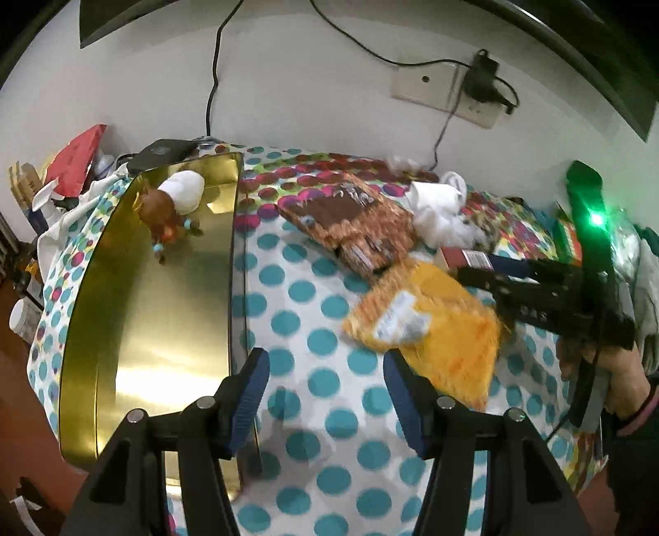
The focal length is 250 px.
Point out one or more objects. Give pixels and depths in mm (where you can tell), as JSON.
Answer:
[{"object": "brown toy", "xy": [161, 215], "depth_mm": 217}, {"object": "red-green carton", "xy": [569, 239]}, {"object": "white roll", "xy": [183, 188], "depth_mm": 241}, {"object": "gold tin", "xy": [136, 313], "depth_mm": 194}]

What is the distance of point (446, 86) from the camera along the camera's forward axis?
0.249 meters

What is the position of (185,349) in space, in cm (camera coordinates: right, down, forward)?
(-11.7, 5.4, 18.4)

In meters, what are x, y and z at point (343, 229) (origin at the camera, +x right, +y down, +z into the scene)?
(0.016, -0.048, 0.215)

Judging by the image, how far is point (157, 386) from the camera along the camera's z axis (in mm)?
163

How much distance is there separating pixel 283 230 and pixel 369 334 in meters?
0.151

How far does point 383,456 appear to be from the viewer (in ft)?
0.497

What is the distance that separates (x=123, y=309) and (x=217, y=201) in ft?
0.565

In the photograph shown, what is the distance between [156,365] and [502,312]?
11.00 inches

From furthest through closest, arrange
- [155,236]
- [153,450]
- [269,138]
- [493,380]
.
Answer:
[269,138]
[155,236]
[493,380]
[153,450]

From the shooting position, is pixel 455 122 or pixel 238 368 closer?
pixel 238 368

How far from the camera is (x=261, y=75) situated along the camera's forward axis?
11.04 inches

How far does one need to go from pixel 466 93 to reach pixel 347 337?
0.375m

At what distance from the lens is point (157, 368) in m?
0.171

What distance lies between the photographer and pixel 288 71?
0.899 feet

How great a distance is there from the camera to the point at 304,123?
1.143 ft

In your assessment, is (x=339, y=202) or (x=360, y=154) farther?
(x=360, y=154)

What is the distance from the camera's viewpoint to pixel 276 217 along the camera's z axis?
281 millimetres
